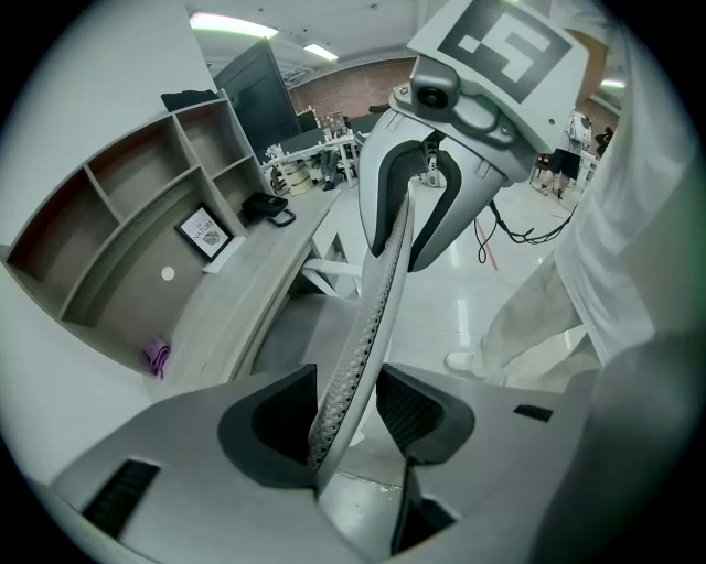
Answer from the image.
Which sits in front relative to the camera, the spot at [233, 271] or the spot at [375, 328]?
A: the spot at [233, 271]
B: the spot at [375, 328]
B
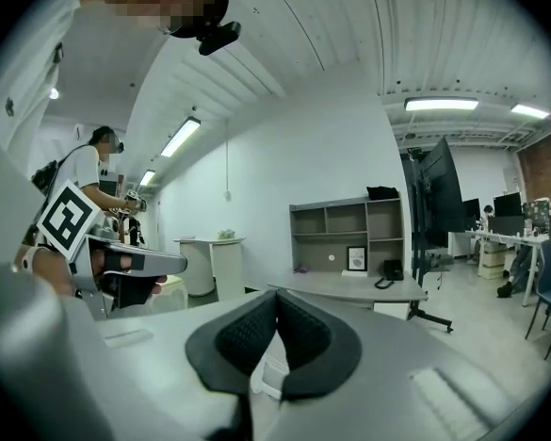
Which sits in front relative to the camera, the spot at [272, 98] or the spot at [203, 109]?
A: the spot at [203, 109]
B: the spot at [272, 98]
B
